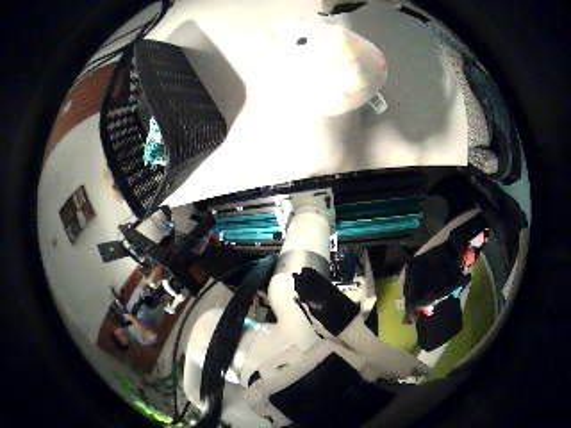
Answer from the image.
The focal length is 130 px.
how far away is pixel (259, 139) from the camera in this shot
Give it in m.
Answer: Estimated at 0.209 metres.
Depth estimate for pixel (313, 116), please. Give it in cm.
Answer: Looks like 17.1 centimetres.
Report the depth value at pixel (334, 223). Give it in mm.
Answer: Close to 299 millimetres.
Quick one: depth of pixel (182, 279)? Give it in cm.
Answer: Maybe 67.1 centimetres.
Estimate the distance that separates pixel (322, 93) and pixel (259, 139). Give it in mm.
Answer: Roughly 122 millimetres.
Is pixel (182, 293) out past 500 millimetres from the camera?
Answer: yes
